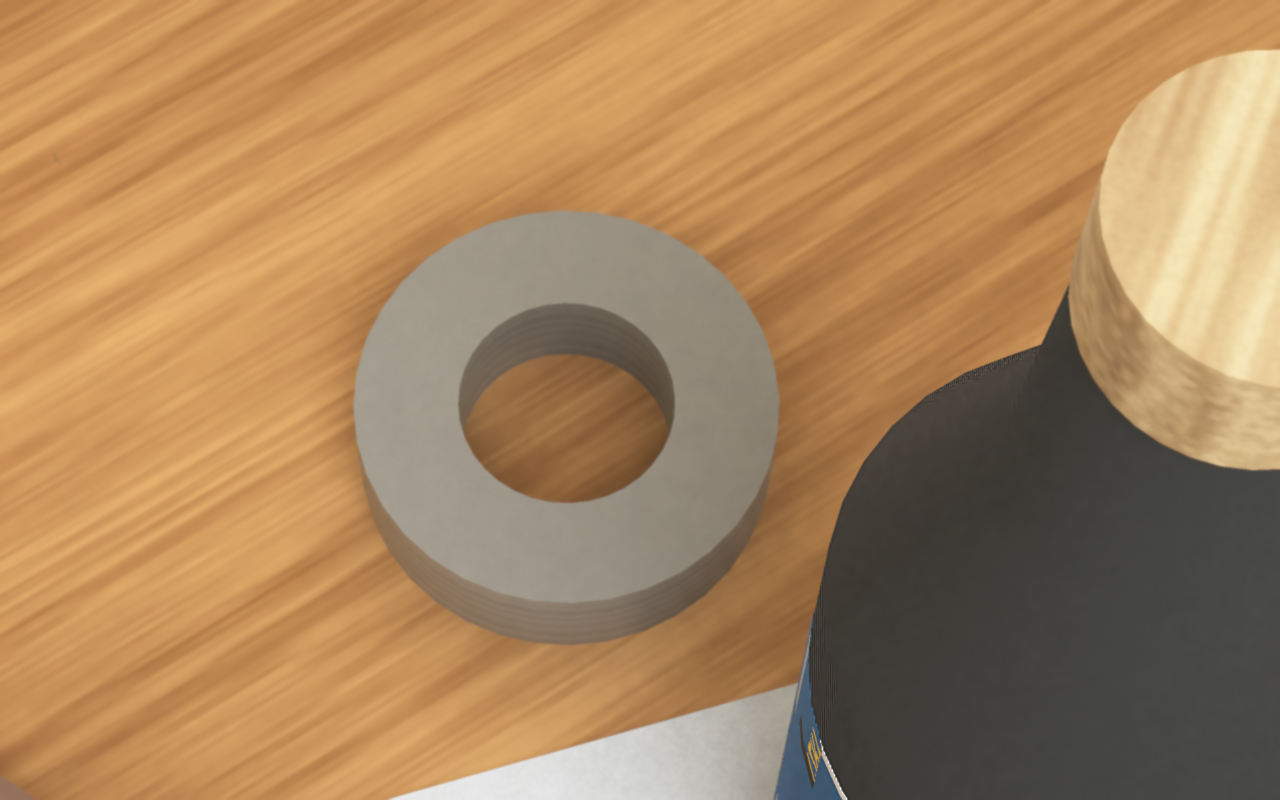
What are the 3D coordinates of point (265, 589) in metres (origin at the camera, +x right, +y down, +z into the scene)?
(-0.056, 0.028, 0.492)

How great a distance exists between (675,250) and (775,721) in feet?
0.24

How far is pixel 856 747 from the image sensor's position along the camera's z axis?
34.7 centimetres

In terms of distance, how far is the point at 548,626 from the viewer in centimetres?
48.3

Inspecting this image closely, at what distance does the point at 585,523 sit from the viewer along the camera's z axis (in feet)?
1.57

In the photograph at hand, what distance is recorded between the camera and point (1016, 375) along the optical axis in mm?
320

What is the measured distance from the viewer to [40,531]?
1.625 feet

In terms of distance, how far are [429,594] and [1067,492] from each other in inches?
8.31

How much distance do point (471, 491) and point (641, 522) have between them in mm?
25

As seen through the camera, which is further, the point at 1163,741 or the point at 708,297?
the point at 708,297

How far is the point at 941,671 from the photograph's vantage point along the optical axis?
0.33 m

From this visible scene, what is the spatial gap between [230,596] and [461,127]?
0.09 metres

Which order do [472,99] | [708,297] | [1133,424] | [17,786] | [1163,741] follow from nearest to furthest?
[1133,424] < [1163,741] < [17,786] < [708,297] < [472,99]

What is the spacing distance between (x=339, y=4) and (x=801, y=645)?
0.428 feet

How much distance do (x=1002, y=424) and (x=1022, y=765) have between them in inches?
1.42

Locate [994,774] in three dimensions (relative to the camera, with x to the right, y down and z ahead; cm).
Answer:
(3.5, 3.7, 32.9)

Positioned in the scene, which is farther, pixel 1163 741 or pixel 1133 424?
pixel 1163 741

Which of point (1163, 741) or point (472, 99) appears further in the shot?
point (472, 99)

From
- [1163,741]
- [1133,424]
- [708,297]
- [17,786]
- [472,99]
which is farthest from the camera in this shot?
[472,99]

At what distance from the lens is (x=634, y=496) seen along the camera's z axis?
47.9 centimetres

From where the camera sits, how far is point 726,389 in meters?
0.49

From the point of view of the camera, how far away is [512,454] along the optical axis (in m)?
0.50

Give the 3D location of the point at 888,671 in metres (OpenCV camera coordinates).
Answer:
(0.025, 0.028, 0.334)
